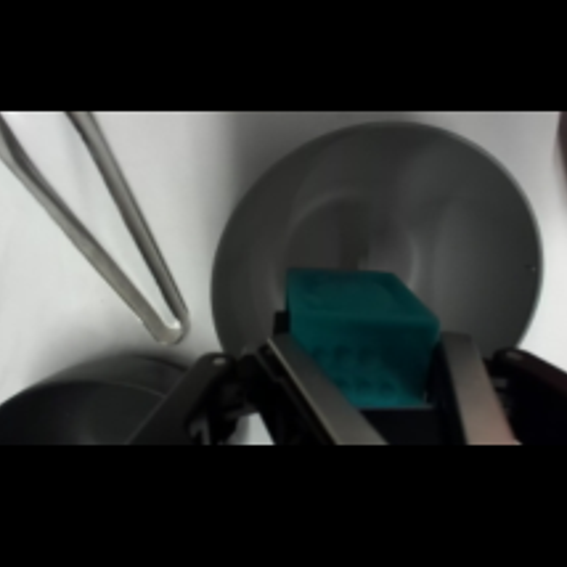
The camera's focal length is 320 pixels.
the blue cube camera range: 5 in
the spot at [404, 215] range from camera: 8 in
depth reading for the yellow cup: no yellow cup in this image
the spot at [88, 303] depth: 9 in
